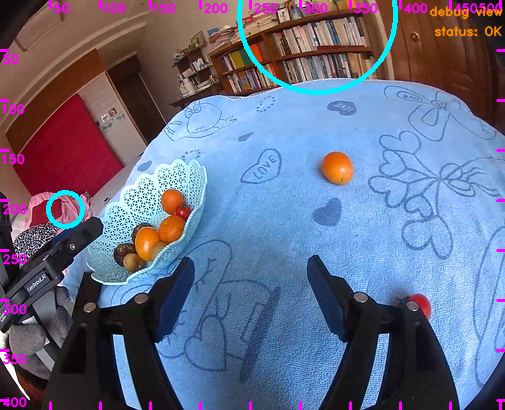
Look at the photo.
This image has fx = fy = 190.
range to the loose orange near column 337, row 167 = 19.6 centimetres.
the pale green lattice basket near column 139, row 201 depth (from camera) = 30.4 centimetres.
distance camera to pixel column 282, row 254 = 17.7 centimetres.
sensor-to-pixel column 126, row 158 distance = 295.4 centimetres.
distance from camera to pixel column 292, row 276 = 15.9 centimetres.
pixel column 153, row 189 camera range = 31.0 centimetres.
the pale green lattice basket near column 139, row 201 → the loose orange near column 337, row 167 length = 31.4 centimetres.
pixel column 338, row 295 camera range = 7.3 centimetres.
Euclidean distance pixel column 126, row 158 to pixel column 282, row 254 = 373.5 centimetres.
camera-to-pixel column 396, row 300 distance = 10.7 centimetres.
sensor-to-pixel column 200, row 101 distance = 46.3 centimetres.
